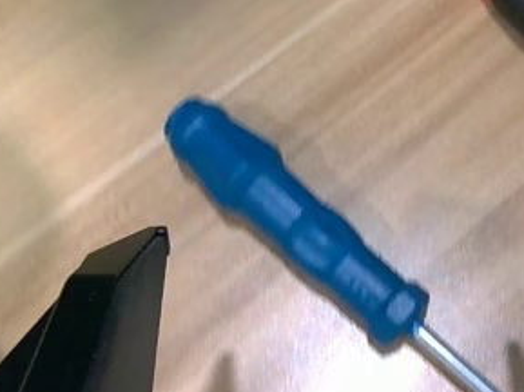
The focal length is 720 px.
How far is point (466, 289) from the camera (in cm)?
19.5
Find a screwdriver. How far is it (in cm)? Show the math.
Position in the image: (234, 166)
Edges: (374, 340), (422, 288)
Span in the image = sqrt((422 - 374)^2 + (340 - 288)^2) = 71 px
Actual span ≈ 1.8 cm
Distance from the camera = focal length * actual span / span in the image = 720 * 1.8 / 71 = 18.3 cm
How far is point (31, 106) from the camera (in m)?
0.218
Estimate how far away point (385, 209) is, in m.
0.204
